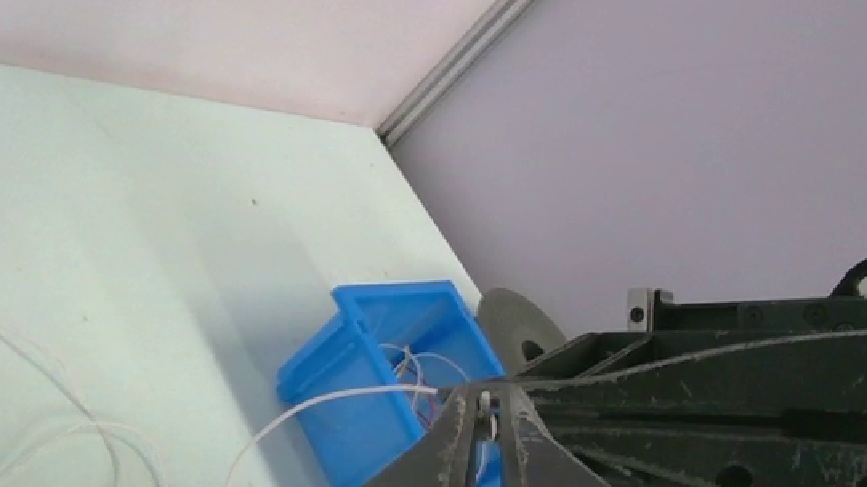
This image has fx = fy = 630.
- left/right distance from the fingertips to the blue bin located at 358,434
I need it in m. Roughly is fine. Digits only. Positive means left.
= +0.10
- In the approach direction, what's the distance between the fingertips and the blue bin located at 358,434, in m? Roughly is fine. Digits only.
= 0.16
